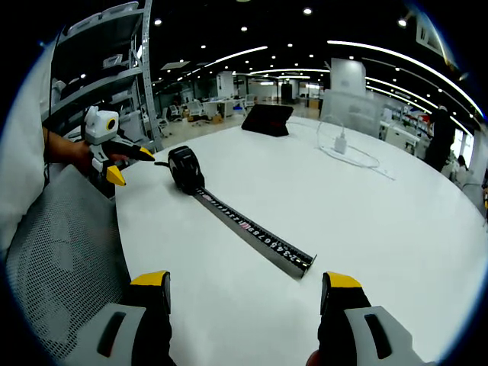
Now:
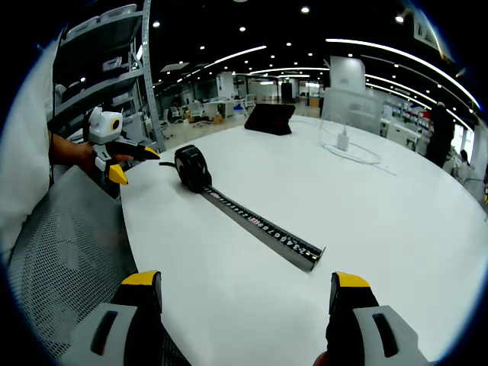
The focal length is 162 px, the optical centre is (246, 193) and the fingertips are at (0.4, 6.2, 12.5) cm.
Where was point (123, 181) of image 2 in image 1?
[120, 182]
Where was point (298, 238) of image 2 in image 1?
[289, 244]
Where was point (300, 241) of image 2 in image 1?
[290, 247]
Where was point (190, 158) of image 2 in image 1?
[182, 159]
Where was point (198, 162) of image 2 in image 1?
[191, 163]
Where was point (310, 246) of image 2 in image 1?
[301, 253]
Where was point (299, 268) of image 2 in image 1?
[289, 275]
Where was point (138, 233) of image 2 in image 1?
[132, 235]
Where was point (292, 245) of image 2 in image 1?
[282, 252]
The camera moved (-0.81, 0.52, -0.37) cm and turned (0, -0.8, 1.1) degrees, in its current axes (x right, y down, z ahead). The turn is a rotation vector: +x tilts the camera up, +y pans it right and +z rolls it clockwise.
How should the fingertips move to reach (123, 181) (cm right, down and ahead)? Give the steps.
Same point in image 1: (120, 182)
Lens distortion: too large to triangulate
Estimated depth ≈ 21.5 cm
Right of the camera ≈ -20.7 cm
Down from the camera ≈ -2.0 cm
From the fingertips = (right, down, depth) - fingertips = (-20.7, -2.0, 21.5) - (0.4, 6.2, 12.5) = (-21.1, -8.2, 9.0) cm
Between the fingers? no
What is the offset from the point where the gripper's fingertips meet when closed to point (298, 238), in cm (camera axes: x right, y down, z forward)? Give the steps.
Same point in image 1: (289, 244)
Lens distortion: small
With the camera's turn undone = (289, 244) rotated by (0, 0.8, -1.1) degrees = (292, 243)
Parallax in x = 292 - 298 = -6 px, too small to triangulate
Estimated depth ≈ 18.3 cm
Right of the camera ≈ 6.3 cm
Down from the camera ≈ 5.4 cm
From the fingertips = (right, down, depth) - fingertips = (6.3, 5.4, 18.3) - (0.4, 6.2, 12.5) = (5.9, -0.8, 5.8) cm
Between the fingers? no
